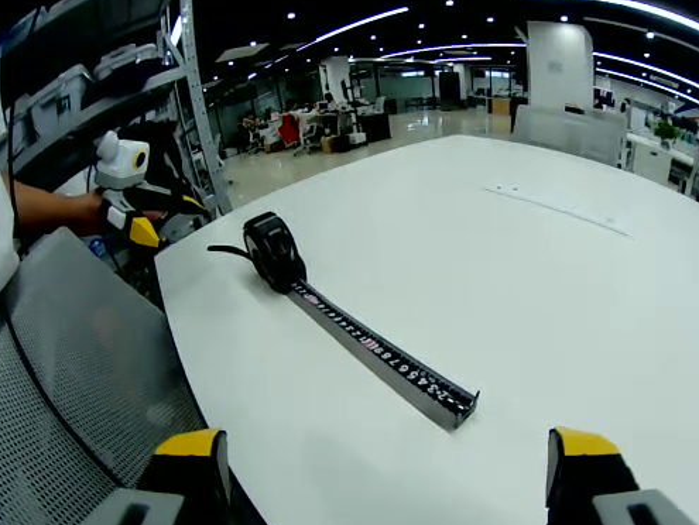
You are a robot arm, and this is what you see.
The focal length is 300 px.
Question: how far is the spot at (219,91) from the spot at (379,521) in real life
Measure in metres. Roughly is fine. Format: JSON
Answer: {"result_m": 6.89}

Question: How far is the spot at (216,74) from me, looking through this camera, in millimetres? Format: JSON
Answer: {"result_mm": 4863}

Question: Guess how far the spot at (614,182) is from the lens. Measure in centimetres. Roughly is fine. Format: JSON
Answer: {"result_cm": 53}

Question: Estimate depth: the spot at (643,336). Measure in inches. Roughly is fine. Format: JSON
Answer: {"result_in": 7}

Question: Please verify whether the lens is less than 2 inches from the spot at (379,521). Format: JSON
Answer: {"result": false}

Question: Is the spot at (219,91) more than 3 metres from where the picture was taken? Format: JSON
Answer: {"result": true}

